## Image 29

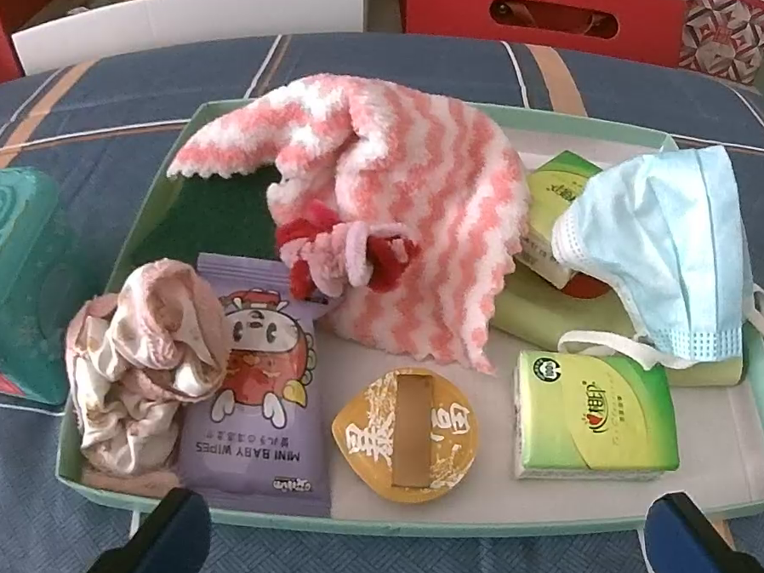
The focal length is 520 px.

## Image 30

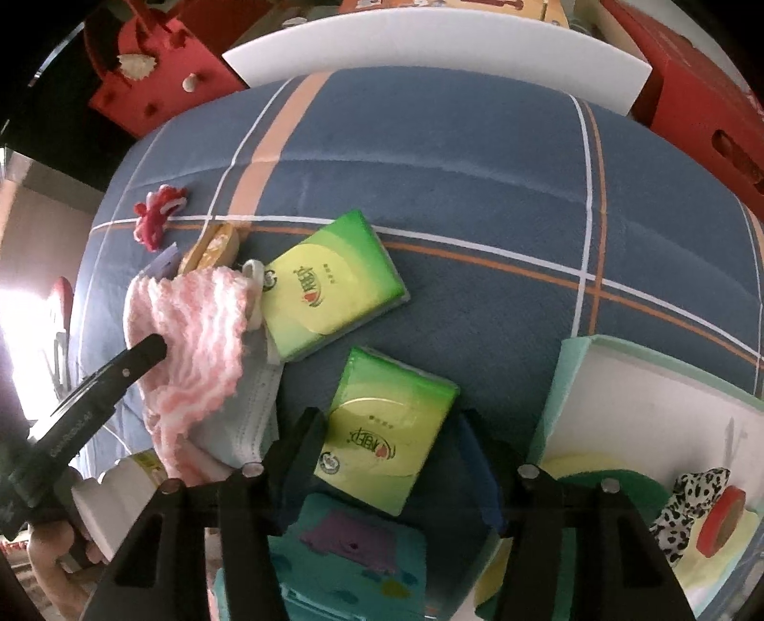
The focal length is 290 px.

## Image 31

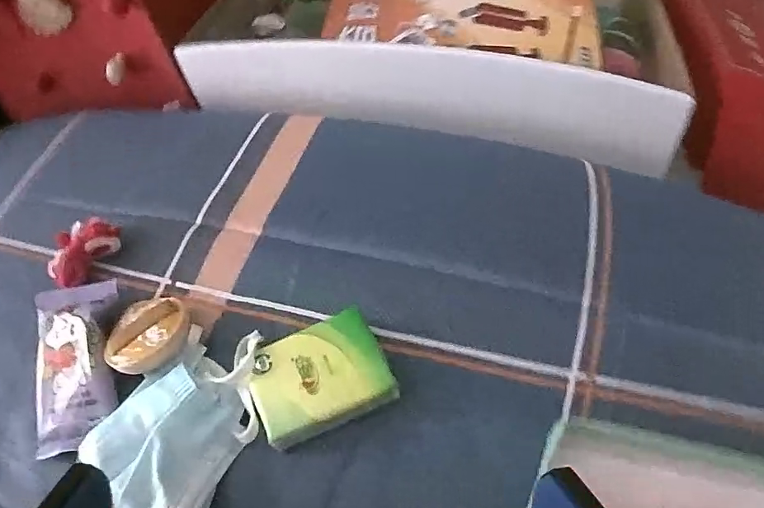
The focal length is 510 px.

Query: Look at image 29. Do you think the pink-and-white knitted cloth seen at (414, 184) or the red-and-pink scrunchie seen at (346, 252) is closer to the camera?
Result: The red-and-pink scrunchie.
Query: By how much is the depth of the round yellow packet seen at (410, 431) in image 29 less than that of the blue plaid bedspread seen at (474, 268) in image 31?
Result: 82mm.
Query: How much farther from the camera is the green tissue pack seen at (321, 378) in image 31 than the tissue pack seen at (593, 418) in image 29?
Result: 45mm.
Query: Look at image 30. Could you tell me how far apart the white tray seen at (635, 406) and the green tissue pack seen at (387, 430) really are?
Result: About 127mm.
